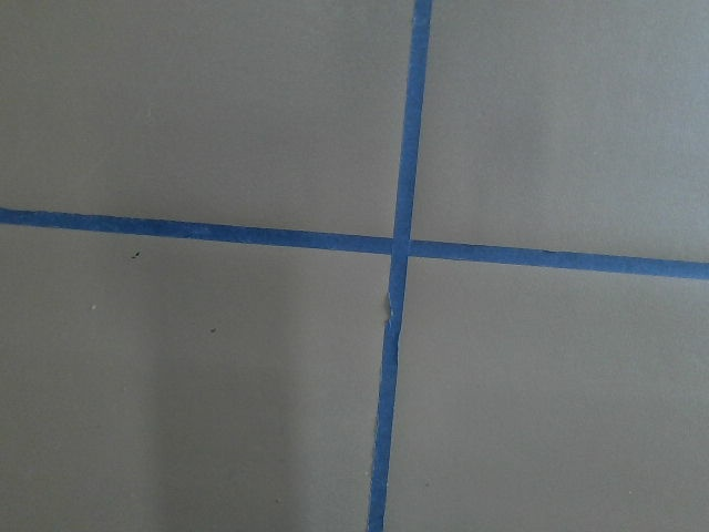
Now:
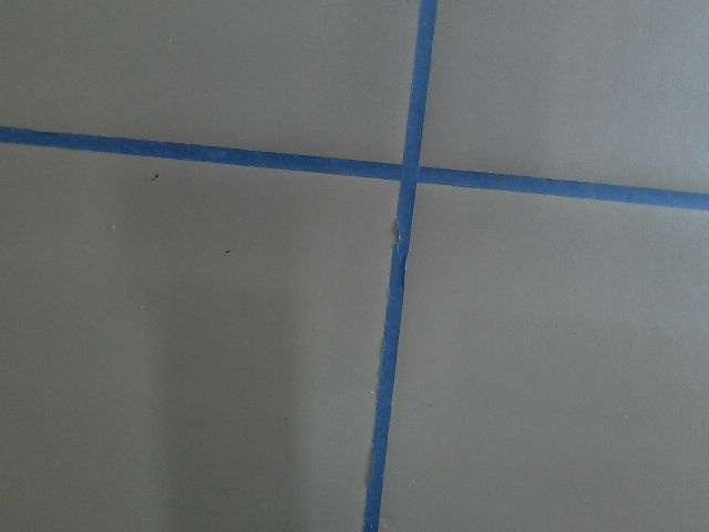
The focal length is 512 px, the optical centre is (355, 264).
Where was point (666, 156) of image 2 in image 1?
[666, 225]
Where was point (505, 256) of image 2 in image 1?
[502, 330]
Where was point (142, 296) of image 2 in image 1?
[124, 378]
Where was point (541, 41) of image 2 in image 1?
[534, 109]
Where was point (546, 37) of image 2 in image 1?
[539, 105]
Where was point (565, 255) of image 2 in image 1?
[564, 328]
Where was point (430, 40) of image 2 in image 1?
[419, 110]
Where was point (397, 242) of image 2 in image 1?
[389, 318]
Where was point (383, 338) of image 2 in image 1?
[377, 417]
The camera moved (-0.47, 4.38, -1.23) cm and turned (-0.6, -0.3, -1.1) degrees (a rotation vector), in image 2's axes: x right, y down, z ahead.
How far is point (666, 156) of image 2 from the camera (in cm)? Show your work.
Same point in image 1: (666, 225)
Lens distortion: small
Without the rotation = (666, 225) rotated by (0.6, 0.3, 1.1) degrees = (671, 225)
Parallax in y = 225 − 156 = 69 px
Pixels from centre = 225 − 264 = -39 px
Depth = (focal length × move down − pixels from centre × move ahead) ÷ parallax = (512 × 4.38 − (-39) × (-1.23)) ÷ 69 = (2242.56 − 47.97) ÷ 69 = 2194.59 ÷ 69 = 31.8 cm
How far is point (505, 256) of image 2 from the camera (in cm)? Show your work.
Same point in image 1: (502, 330)
Lens distortion: small
Without the rotation = (502, 330) rotated by (0.6, 0.3, 1.1) degrees = (503, 327)
Parallax in y = 327 − 256 = 71 px
Pixels from centre = 327 − 264 = 63 px
Depth = (focal length × move down − pixels from centre × move ahead) ÷ parallax = (512 × 4.38 − 63 × (-1.23)) ÷ 71 = (2242.56 − (-77.49)) ÷ 71 = 2320.05 ÷ 71 = 32.7 cm
